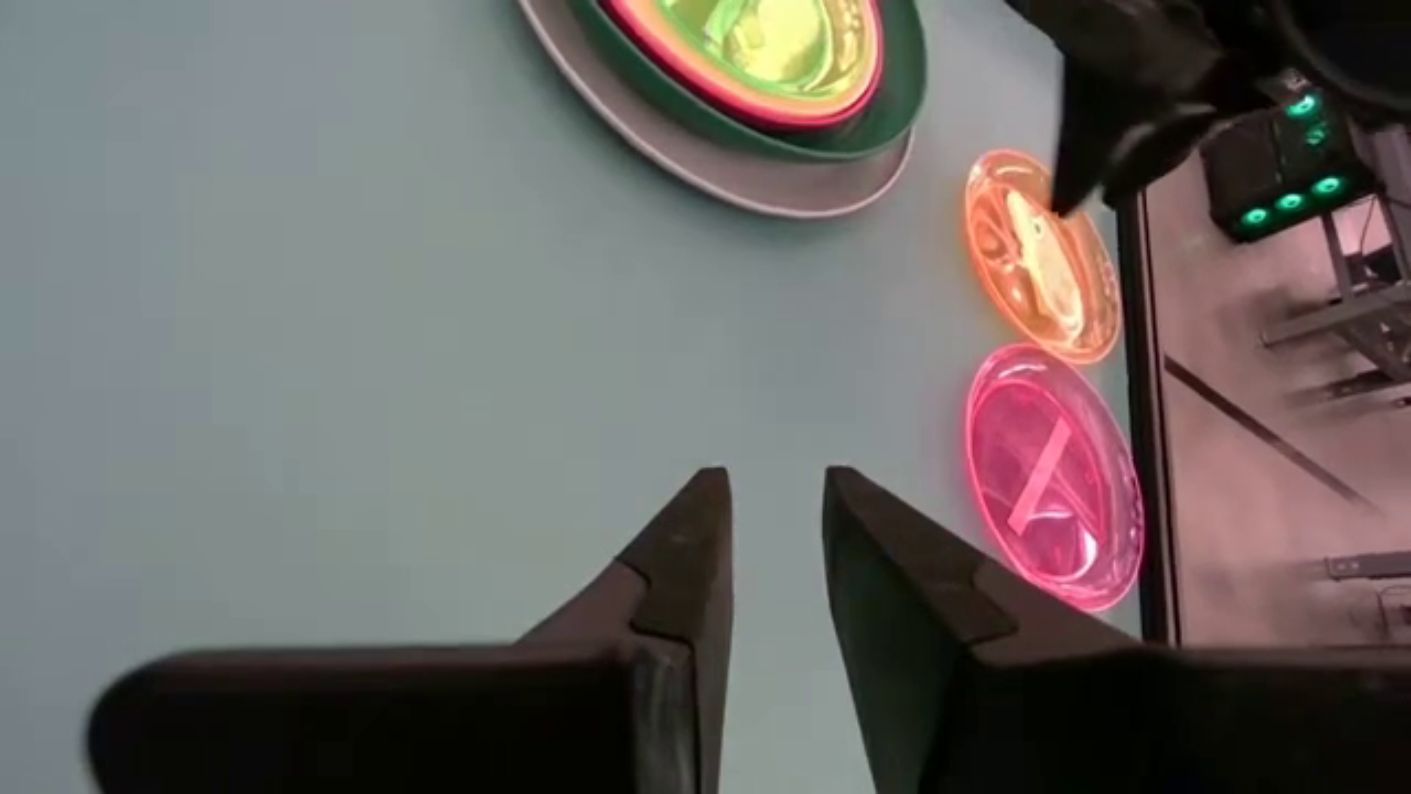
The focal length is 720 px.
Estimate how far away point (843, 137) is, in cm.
37.9
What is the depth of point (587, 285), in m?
0.301
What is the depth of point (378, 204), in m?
0.265
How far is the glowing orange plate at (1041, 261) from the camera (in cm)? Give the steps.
Actual span ≈ 15.5 cm
Edges: (973, 169), (1108, 349)
Span in pixels = √((1108 − 973)² + (349 − 169)²) = 225 px
Distance from the camera = focal length × actual span ÷ span in pixels = 720 × 15.5 ÷ 225 = 49.6 cm
